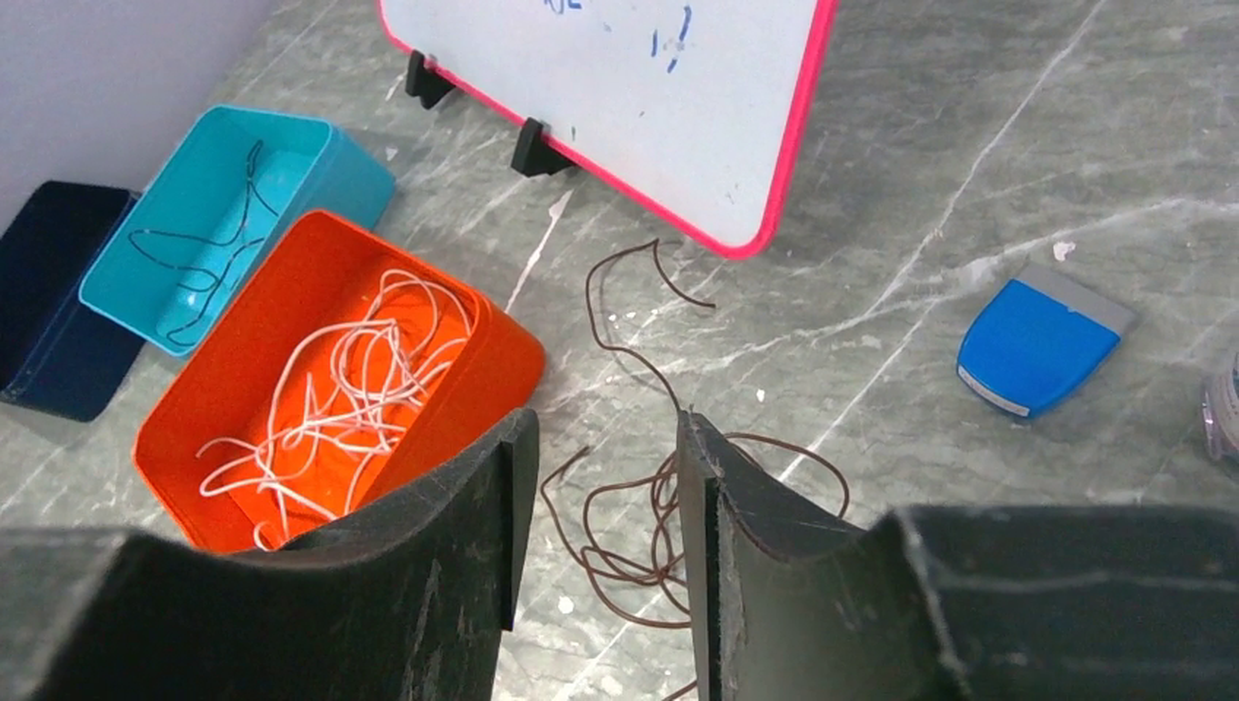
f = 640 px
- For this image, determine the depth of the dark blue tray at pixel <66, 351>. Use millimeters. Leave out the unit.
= 468
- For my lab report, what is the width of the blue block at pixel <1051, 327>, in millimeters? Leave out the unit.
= 56
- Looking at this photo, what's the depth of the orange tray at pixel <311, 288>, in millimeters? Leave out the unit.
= 413
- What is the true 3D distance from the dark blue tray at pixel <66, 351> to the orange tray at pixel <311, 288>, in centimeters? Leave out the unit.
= 22.4
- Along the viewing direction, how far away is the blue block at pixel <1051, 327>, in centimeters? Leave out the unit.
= 23.7
